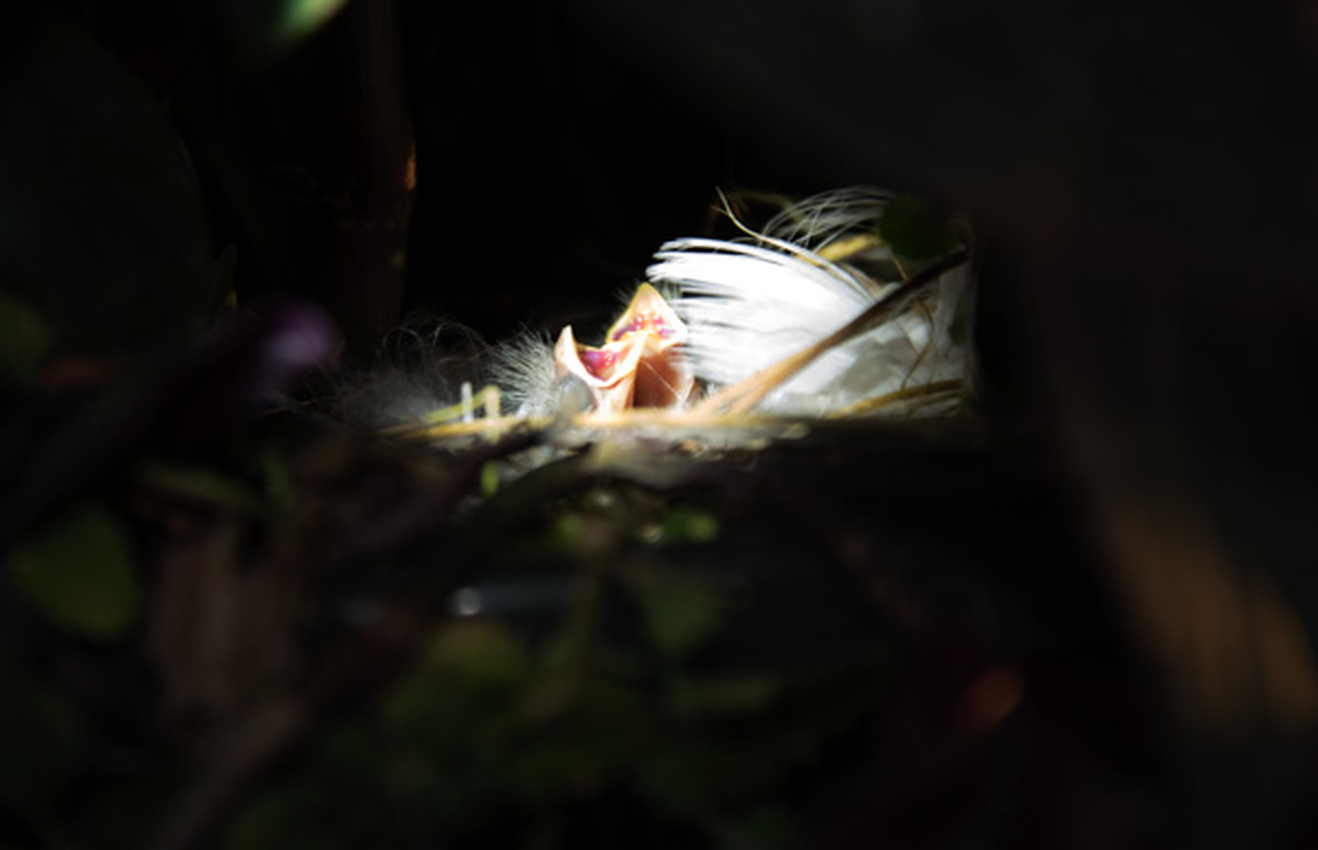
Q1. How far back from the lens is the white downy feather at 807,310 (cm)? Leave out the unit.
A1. 20.0

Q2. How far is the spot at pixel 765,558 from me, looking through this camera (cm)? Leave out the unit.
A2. 12.2

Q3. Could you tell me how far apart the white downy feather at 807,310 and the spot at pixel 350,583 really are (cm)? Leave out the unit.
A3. 9.4

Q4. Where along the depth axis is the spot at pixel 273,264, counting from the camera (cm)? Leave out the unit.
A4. 20.1

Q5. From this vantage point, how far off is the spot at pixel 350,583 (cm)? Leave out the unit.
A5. 12.0

